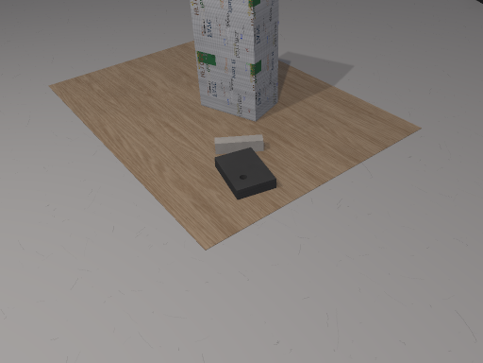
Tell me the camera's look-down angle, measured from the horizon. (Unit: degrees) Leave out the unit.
39

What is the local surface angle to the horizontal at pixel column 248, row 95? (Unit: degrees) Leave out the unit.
90

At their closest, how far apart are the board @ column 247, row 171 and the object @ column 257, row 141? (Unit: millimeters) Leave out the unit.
10

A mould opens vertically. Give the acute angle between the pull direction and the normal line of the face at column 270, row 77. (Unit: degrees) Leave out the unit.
90

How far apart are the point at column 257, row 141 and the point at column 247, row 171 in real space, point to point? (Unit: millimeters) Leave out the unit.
66

